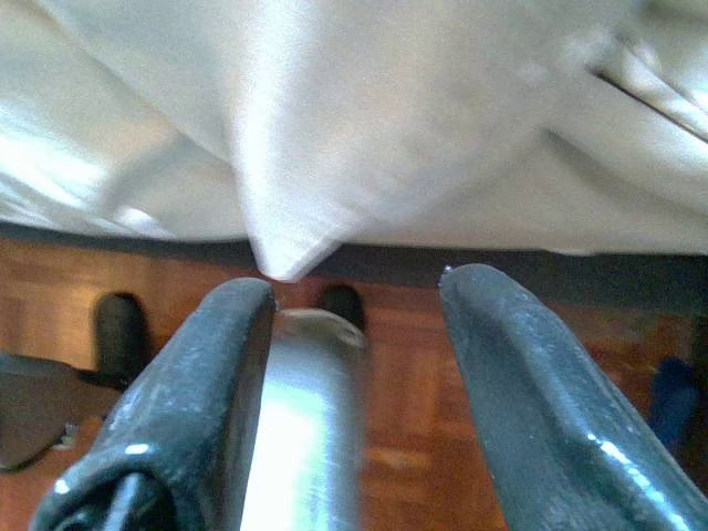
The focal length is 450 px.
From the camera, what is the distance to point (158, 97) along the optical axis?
14.8 cm

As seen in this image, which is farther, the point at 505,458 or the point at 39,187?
the point at 39,187

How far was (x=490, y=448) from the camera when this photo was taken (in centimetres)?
7.7

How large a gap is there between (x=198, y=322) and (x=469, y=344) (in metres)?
0.05

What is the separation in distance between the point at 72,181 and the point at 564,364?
0.21 meters

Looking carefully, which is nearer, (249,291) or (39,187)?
(249,291)

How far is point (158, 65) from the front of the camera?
0.14 metres

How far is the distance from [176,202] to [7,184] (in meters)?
0.08

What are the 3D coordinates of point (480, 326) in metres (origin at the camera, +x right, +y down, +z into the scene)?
(0.023, 0.012, 0.079)

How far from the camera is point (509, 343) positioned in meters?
0.07

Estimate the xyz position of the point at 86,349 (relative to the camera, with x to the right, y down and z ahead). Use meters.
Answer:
(-0.392, 0.133, 0.645)

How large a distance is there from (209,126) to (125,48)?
1.29 inches

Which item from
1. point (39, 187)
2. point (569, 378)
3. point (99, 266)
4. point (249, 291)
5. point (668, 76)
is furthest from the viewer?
point (99, 266)

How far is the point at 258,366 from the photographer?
8.0 cm

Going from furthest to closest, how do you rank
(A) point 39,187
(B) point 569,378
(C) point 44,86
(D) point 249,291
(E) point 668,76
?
(A) point 39,187 → (C) point 44,86 → (E) point 668,76 → (D) point 249,291 → (B) point 569,378

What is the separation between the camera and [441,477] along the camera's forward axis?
66.0 cm

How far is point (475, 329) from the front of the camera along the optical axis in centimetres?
8.2

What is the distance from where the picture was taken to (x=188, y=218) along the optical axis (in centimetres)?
21.5

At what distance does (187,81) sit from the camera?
0.455 feet

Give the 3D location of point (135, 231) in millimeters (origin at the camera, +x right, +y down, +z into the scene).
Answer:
(-112, -14, 226)

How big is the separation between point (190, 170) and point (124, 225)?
0.189 feet

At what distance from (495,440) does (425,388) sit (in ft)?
1.94

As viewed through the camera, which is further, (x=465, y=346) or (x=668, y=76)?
(x=668, y=76)
